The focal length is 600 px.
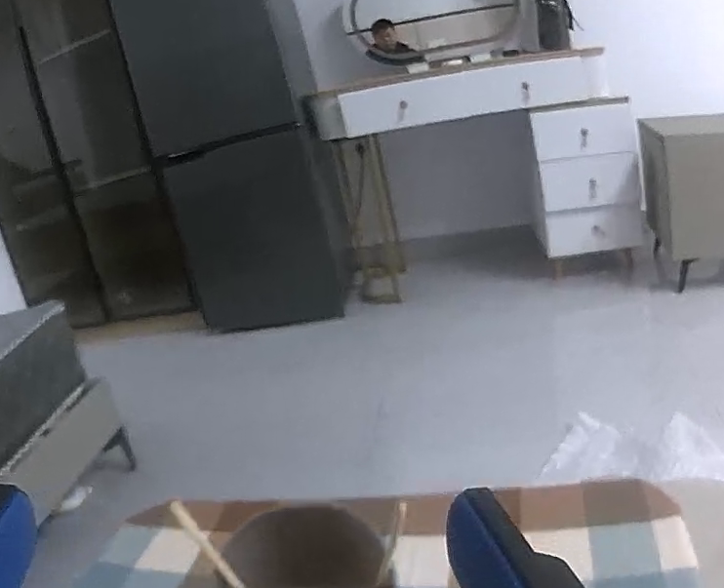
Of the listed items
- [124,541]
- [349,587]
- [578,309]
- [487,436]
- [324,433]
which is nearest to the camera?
[349,587]

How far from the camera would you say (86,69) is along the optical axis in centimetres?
184.0

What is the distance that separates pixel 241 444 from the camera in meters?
1.39

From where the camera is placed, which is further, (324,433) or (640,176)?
(640,176)

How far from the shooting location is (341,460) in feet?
4.13

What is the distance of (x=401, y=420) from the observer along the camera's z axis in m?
1.37

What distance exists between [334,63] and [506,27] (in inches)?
26.32

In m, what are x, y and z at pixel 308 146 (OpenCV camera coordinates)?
(-0.156, -0.461, 1.844)

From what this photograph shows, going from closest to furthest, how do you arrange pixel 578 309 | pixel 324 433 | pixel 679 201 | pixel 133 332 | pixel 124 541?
pixel 124 541 < pixel 324 433 < pixel 679 201 < pixel 578 309 < pixel 133 332

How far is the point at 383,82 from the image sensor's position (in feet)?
5.72

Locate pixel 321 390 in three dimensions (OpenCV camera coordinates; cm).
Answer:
(-10.4, 25.4, 157.4)

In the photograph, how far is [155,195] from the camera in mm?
1994

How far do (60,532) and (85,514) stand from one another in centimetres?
7.6

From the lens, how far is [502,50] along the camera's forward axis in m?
2.05

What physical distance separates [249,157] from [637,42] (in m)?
1.53

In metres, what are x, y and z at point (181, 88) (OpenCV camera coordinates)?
(-0.538, -0.647, 1.732)

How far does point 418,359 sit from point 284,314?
0.56 meters

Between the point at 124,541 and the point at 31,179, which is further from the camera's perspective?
the point at 31,179

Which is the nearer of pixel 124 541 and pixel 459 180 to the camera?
pixel 124 541

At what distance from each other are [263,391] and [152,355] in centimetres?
59.6

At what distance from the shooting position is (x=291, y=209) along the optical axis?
6.132 ft

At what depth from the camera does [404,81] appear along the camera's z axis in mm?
1732

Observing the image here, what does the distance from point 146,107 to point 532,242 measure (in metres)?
1.50
